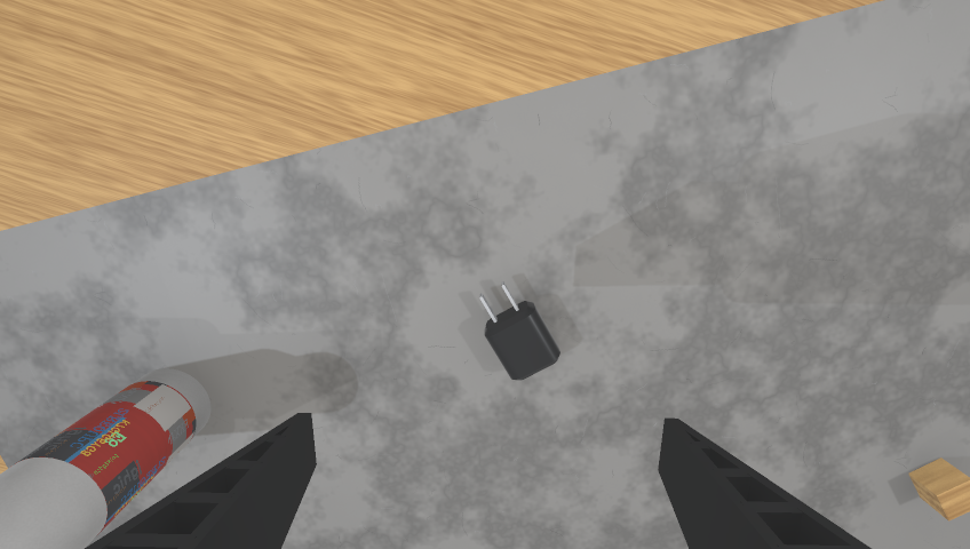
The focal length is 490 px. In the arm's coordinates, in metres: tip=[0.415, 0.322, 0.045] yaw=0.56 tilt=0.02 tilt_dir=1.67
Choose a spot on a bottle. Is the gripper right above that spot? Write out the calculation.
Bottle: at (100, 462)
Going straight down, the gripper lands at: (486, 309)
Gap right in the image ~ -0.160 m
Gap up in the image ~ -0.045 m
Image right, in the arm's axes = (cos(yaw), sin(yaw)) = (cos(0.56), sin(0.56)) = (0.847, 0.531)
Image up, in the arm's axes = (-sin(yaw), cos(yaw)) = (-0.531, 0.847)
Move = gap right * image right + gap up * image up = -0.160 * (0.847, 0.531) + (-0.045) * (-0.531, 0.847) = (-0.112, -0.123) m
Target = tip + move = (0.415, 0.322) + (-0.112, -0.123) = (0.303, 0.199) m
Length of the move = sqrt((-0.112)**2 + (-0.123)**2) = 0.166 m
Lined up (within 0.02 m)? 0.166 >= 0.02, so no
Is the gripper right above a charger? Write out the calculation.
Charger: at (521, 339)
Going straight down, the gripper lands at: (486, 309)
Gap right in the image ~ 0.017 m
Gap up in the image ~ -0.008 m
Image right, in the arm's axes = (cos(yaw), sin(yaw)) = (cos(0.56), sin(0.56)) = (0.847, 0.531)
Image up, in the arm's axes = (-sin(yaw), cos(yaw)) = (-0.531, 0.847)
Move = gap right * image right + gap up * image up = 0.017 * (0.847, 0.531) + (-0.008) * (-0.531, 0.847) = (0.019, 0.002) m
Target = tip + move = (0.415, 0.322) + (0.019, 0.002) = (0.434, 0.324) m
Length of the move = sqrt(0.019**2 + 0.002**2) = 0.019 m
Lined up (within 0.02 m)? 0.019 < 0.02, so yes
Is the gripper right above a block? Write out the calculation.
Block: at (943, 488)
Going straight down, the gripper lands at: (486, 309)
Gap right in the image ~ 0.253 m
Gap up in the image ~ -0.096 m
Image right, in the arm's axes = (cos(yaw), sin(yaw)) = (cos(0.56), sin(0.56)) = (0.847, 0.531)
Image up, in the arm's axes = (-sin(yaw), cos(yaw)) = (-0.531, 0.847)
Move = gap right * image right + gap up * image up = 0.253 * (0.847, 0.531) + (-0.096) * (-0.531, 0.847) = (0.265, 0.053) m
Target = tip + move = (0.415, 0.322) + (0.265, 0.053) = (0.680, 0.375) m
Length of the move = sqrt(0.265**2 + 0.053**2) = 0.270 m
Lined up (within 0.02 m)? 0.270 >= 0.02, so no
